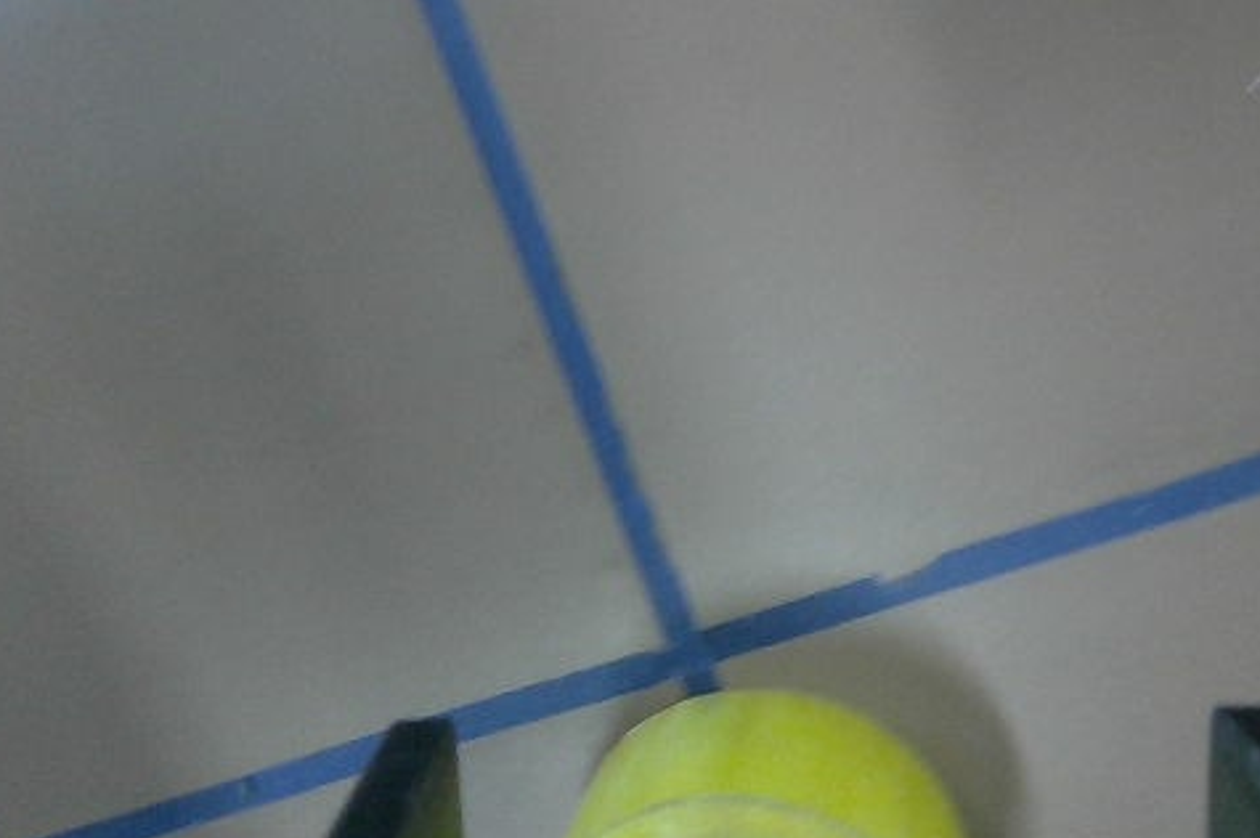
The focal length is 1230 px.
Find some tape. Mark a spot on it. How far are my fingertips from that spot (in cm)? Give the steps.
Where the fingertips would meet: at (825, 738), depth ≈ 16.0 cm
Tape: at (786, 783), depth ≈ 28.9 cm
Forward = object depth − fingertip depth = 28.9 − 16.0 = 12.9 cm
Right of the fingertips ≈ 0.0 cm
Down from the fingertips ≈ 5.7 cm
Straight-line distance = √(forward² + right² + down²) = √(12.9² + 0.0² + 5.7²) = 14.1 cm
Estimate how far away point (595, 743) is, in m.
0.338
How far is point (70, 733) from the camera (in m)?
0.359
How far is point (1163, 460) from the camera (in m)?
0.302
